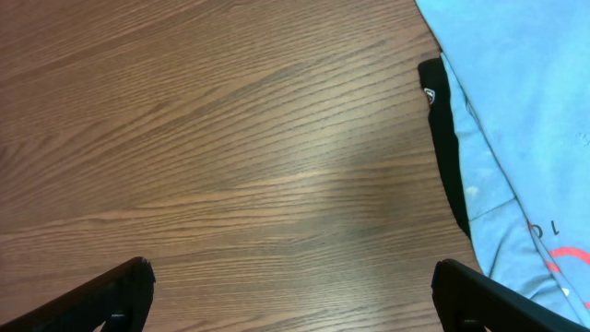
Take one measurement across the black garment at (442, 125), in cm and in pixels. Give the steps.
Physical span ~ 17.7 cm
Opposite edges: (429, 60), (466, 233)
Span in pixels = sqrt((466 - 429)**2 + (233 - 60)**2) = 177 px
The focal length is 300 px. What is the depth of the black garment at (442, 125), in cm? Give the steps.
Distance = focal length * physical span / span in pixels = 300 * 17.7 / 177 = 30.0 cm
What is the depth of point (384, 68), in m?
0.31
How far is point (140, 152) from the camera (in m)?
0.38
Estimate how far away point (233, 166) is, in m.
0.35
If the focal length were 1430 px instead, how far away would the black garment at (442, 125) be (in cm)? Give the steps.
Distance = focal length * physical span / span in pixels = 1430 * 17.7 / 177 = 143.0 cm
